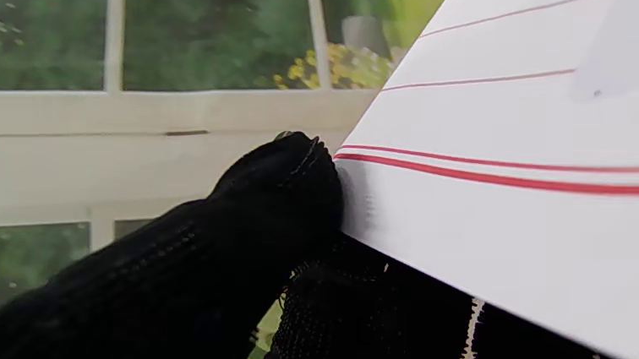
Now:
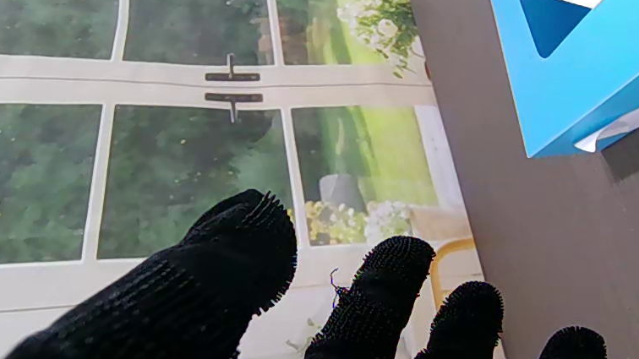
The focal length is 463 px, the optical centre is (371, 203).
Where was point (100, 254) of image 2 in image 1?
[124, 86]
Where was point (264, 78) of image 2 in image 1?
out of view
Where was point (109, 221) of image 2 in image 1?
[130, 54]
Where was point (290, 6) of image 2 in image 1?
out of view
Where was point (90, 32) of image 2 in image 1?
out of view
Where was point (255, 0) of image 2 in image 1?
out of view
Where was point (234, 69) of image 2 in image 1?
out of view
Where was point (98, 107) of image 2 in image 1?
out of view
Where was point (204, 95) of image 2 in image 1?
out of view
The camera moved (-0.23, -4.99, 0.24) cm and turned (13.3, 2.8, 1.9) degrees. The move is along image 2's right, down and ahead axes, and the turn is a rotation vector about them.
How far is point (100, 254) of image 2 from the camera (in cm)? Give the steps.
Match in image 1: (124, 86)
Lens distortion: small
With the camera's turn undone = (124, 86) rotated by (-13.3, -2.8, -1.9) degrees = (100, 203)
Shift in y = 203 - 254 = -51 px
Pixels from centre = 203 - 203 = 0 px
Depth = (focal length * move down - pixels from centre * move ahead) / shift = (463 * (-4.99) - 0 * 0.24) / (-51) = (-2310.37 - 0) / (-51) = -2310.37 / (-51) = 45.3 cm
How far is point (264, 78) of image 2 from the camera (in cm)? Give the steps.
Match in image 1: out of view, so can't triangulate
Estimated depth: about 59.7 cm
